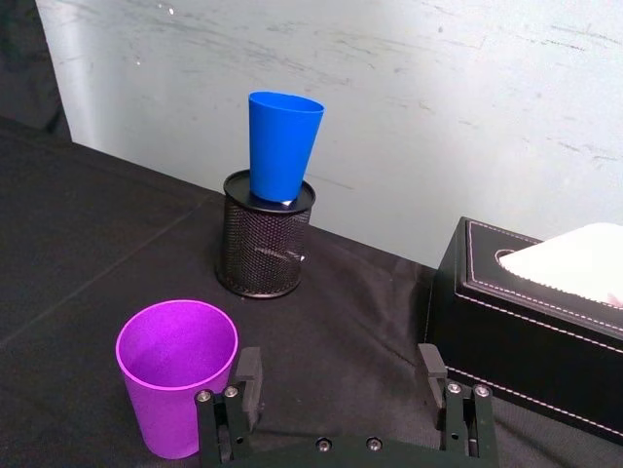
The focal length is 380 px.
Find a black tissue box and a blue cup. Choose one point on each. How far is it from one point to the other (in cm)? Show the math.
Black tissue box: pixel (526, 323), depth ≈ 27.7 cm
Blue cup: pixel (283, 146), depth ≈ 30.6 cm
Gap in the image plane ≈ 22.4 cm
Depth gap = 30.6 - 27.7 = 2.9 cm
Distance = √(gap in the image plane² + depth gap²) = √(22.4² + 2.9²) = 22.6 cm
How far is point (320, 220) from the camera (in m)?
0.821
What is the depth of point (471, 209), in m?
0.690
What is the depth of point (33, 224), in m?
0.399
